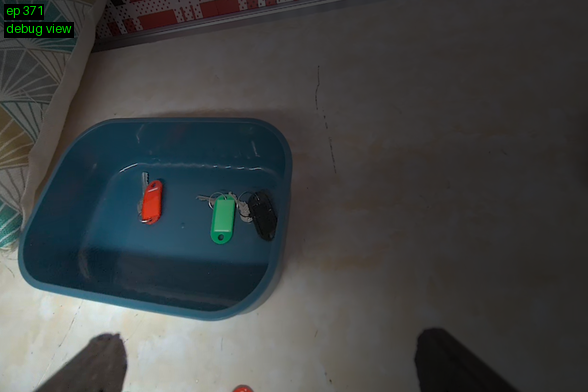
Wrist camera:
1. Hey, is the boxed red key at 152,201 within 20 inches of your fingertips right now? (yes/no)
yes
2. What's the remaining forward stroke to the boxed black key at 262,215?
Looks like 8.0 inches.
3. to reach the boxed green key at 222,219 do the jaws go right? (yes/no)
no
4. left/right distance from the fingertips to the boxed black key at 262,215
It comes to 0.3 inches left.
